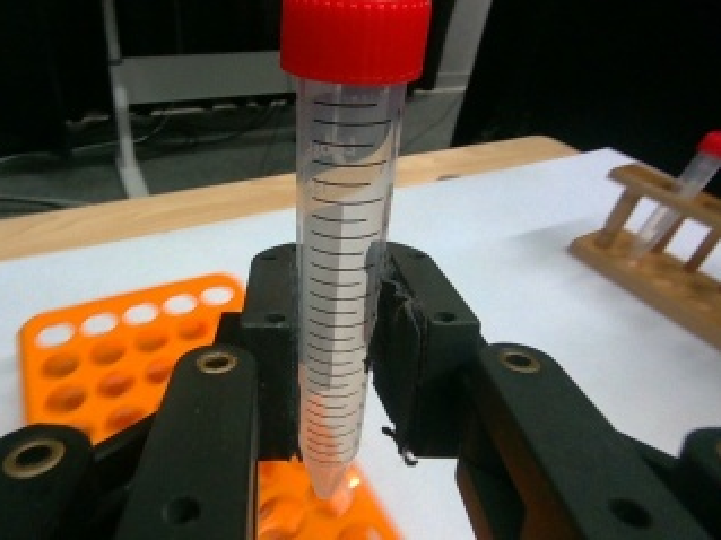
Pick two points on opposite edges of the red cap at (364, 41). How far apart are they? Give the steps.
Actual span ≈ 1.9 cm
Edges: (281, 41), (426, 41)
Span in pixels = 426 − 281 = 145 px
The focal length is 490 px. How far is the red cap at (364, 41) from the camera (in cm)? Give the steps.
Distance from the camera = focal length × actual span ÷ span in pixels = 490 × 1.9 ÷ 145 = 6.4 cm
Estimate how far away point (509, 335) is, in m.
0.354
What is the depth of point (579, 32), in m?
1.153
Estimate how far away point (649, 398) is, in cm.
31.8
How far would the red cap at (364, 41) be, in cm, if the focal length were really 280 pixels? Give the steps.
Distance from the camera = focal length × actual span ÷ span in pixels = 280 × 1.9 ÷ 145 = 3.7 cm
